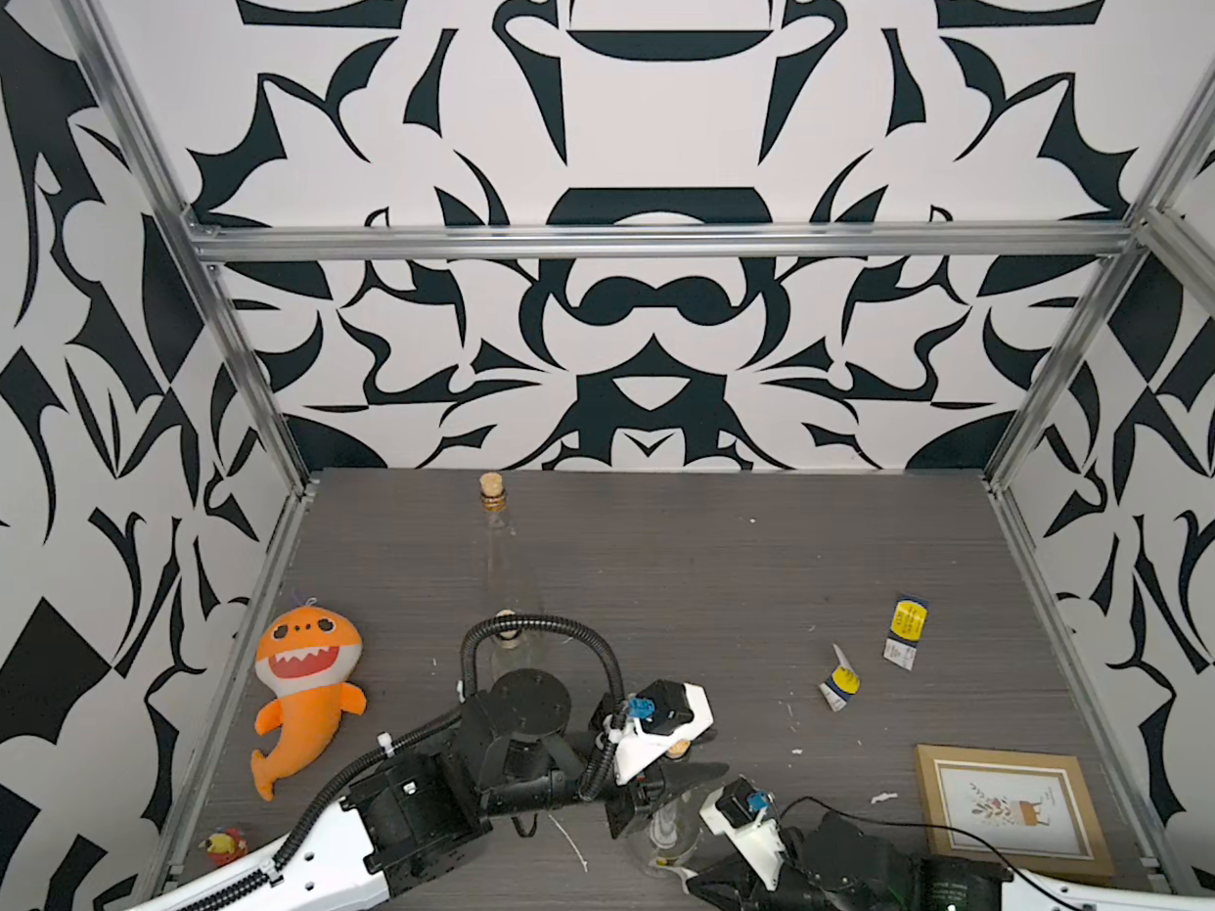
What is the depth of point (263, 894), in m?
0.456
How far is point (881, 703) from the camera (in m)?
0.977
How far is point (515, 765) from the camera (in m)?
0.507
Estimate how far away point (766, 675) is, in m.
1.003
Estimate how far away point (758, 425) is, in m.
1.187
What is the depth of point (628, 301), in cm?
103.6
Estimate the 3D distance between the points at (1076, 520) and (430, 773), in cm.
100.2
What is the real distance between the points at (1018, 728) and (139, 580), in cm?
110.1
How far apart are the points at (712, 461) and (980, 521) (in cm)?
44.5
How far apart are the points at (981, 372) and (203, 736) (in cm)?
122.6
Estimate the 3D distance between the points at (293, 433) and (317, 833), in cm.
87.2
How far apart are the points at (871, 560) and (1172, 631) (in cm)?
37.5
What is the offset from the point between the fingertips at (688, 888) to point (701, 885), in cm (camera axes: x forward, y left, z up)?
-1.9, -1.1, 1.2
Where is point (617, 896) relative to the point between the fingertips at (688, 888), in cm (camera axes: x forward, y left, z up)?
8.5, 7.0, -4.7
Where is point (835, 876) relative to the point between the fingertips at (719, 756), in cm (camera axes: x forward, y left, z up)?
-5.3, -8.3, -7.8
